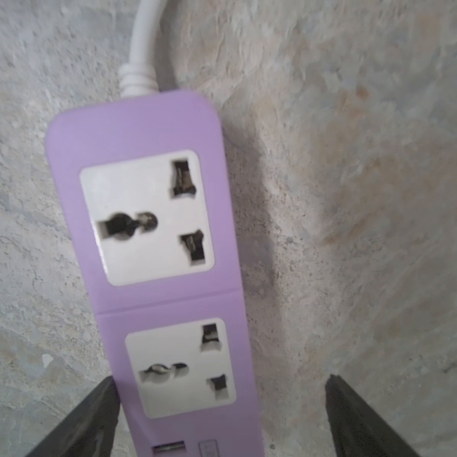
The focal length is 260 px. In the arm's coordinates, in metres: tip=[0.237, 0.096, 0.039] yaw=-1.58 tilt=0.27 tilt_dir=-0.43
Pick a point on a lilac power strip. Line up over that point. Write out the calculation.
Lilac power strip: pixel (162, 281)
Spot straight below the gripper: (223, 388)
Gap right in the picture ≈ -0.019 m
Gap up in the picture ≈ 0.043 m
Picture right, in the arm's axes = (cos(yaw), sin(yaw)) = (cos(-1.58), sin(-1.58)) = (-0.009, -1.000)
Picture up, in the arm's axes = (-sin(yaw), cos(yaw)) = (1.000, -0.009)
Move = gap right × picture right + gap up × picture up = -0.019 × (-0.009, -1.000) + 0.043 × (1.000, -0.009) = (0.043, 0.019) m
New position = tip + move = (0.237, 0.096) + (0.043, 0.019) = (0.280, 0.115) m
Length of the move = √(0.043² + 0.019²) = 0.047 m
Lined up to begin with (within 0.02 m)? 0.047 ≥ 0.02, so no
